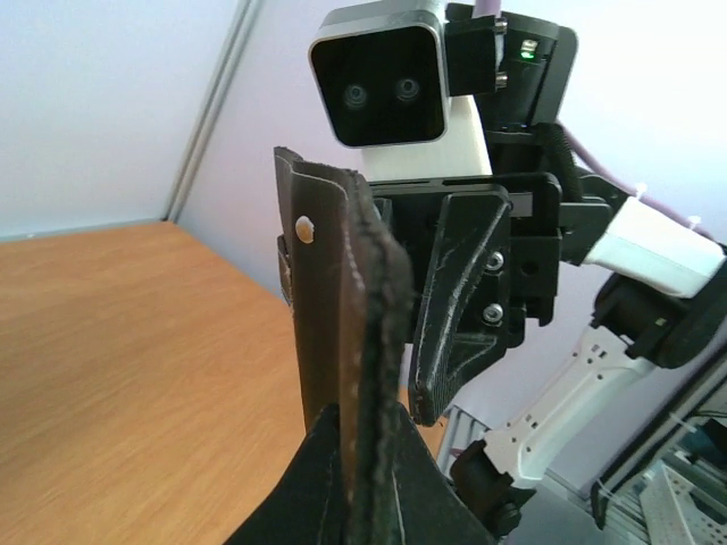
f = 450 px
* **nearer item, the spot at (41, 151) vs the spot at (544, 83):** spot at (544, 83)
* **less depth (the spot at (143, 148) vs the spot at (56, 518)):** spot at (56, 518)
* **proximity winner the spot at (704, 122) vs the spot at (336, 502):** spot at (336, 502)
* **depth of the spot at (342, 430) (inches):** 2.9
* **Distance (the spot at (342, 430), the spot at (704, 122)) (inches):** 31.1
